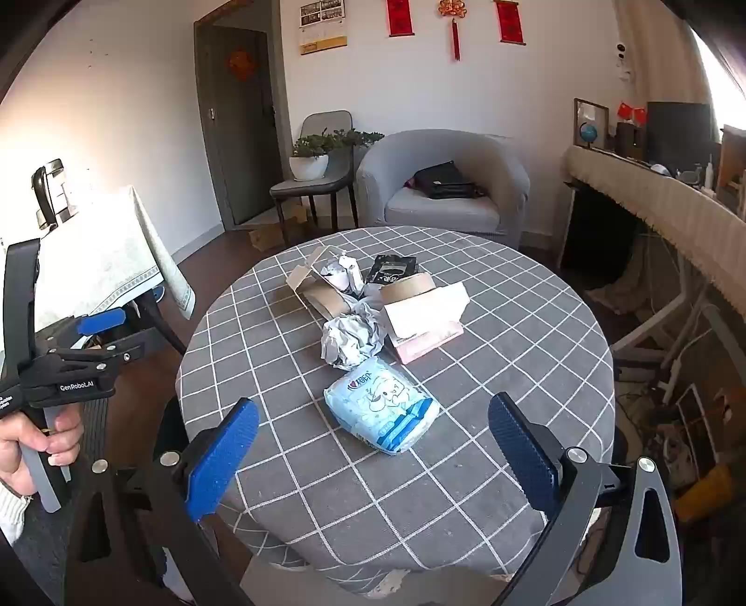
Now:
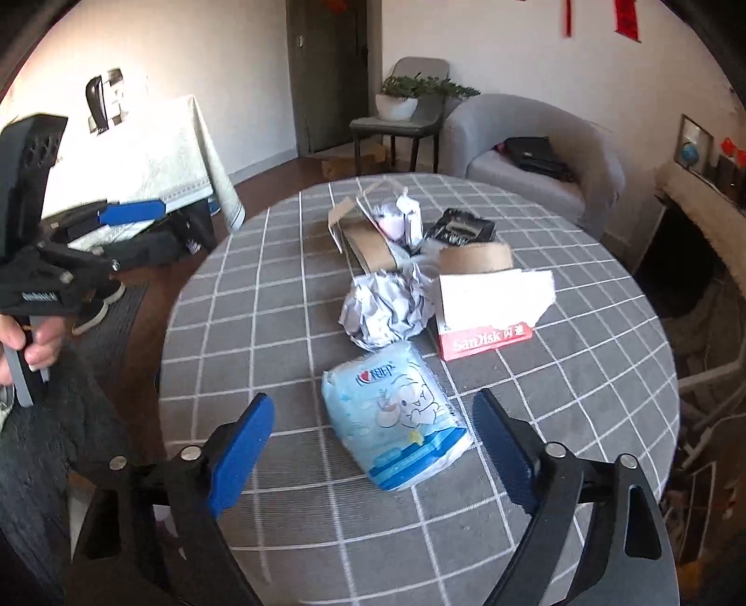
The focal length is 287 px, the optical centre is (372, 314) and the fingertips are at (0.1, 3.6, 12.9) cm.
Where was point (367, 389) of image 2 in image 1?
[357, 391]
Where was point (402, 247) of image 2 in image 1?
[350, 295]
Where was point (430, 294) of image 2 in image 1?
[380, 320]
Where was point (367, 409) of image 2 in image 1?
[362, 403]
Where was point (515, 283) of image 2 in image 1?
[439, 297]
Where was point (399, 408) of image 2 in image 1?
[382, 397]
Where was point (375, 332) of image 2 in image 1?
[350, 356]
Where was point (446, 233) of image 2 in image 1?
[380, 276]
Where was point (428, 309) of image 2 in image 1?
[382, 331]
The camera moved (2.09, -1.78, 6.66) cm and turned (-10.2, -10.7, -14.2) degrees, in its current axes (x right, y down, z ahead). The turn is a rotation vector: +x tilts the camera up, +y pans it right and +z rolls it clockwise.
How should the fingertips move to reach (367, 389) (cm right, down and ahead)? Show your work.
Match in image 1: (357, 391)
Lens distortion: small
Corrected for the turn = (357, 391) rotated by (10.2, 10.7, 14.2) degrees = (398, 339)
Parallax in y = 339 - 389 = -50 px
Pixels from centre = 339 - 314 = 25 px
Depth = (focal length * move down - pixels from centre * move ahead) / parallax = (287 * (-1.78) - 25 * 6.66) / (-50) = (-510.86 - 166.5) / (-50) = -677.36 / (-50) = 13.5 cm
Right of the camera = (x - centre x) * depth / focal length = (367 - 372) * 13.5 / 287 = -0.2 cm
Down from the camera = (y - centre y) * depth / focal length = (389 - 314) * 13.5 / 287 = 3.5 cm
From the fingertips = (right, down, depth) - fingertips = (-0.2, 3.5, 13.5) - (0.1, 3.6, 12.9) = (-0.3, -0.1, 0.6) cm
If I closed now, would that point be between the fingertips? maybe
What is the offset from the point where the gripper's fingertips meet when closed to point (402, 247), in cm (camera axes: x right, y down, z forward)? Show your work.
Match in image 1: (350, 295)
Lens distortion: too large to triangulate
Estimated depth ≈ 24.2 cm
Right of the camera = (x - centre x) * depth / focal length = (402 - 372) * 24.2 / 287 = 2.5 cm
Down from the camera = (y - centre y) * depth / focal length = (247 - 314) * 24.2 / 287 = -5.6 cm
From the fingertips = (right, down, depth) - fingertips = (2.5, -5.6, 24.2) - (0.1, 3.6, 12.9) = (2.4, -9.2, 11.3) cm
If I closed now, would that point be between the fingertips? no
